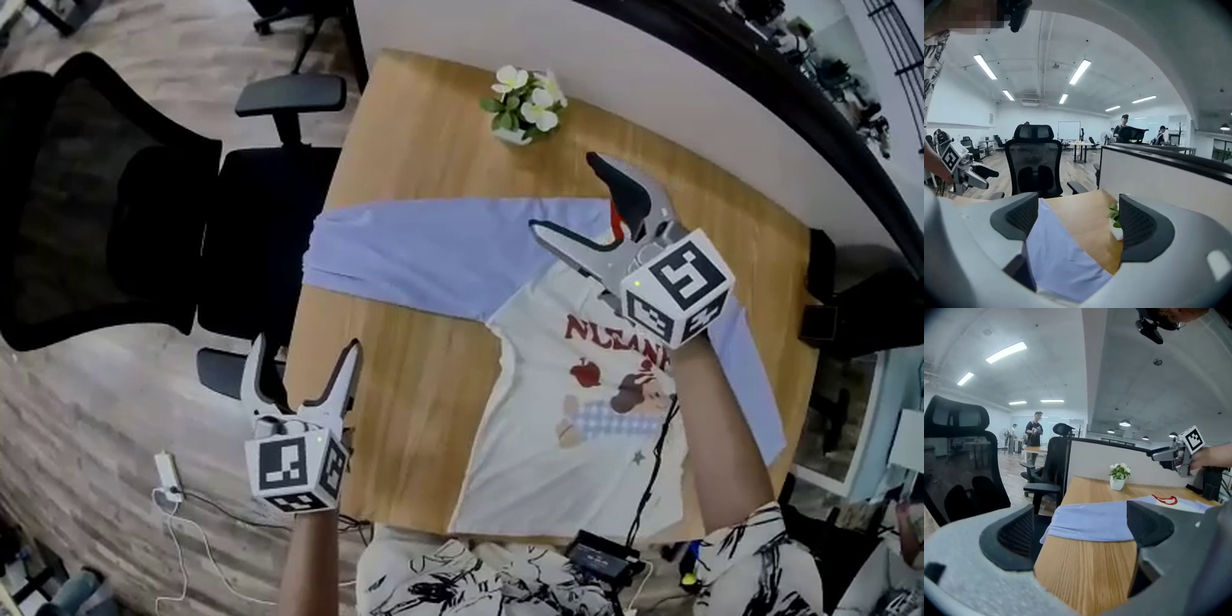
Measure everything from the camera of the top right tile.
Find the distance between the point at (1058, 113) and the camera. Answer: 5288 millimeters.
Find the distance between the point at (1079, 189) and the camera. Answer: 625 millimeters.
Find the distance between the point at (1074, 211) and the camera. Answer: 329 millimeters.
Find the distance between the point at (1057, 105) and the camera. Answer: 5210 millimeters.
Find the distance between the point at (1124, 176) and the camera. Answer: 352 millimeters.
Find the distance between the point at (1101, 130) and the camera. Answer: 6054 millimeters.
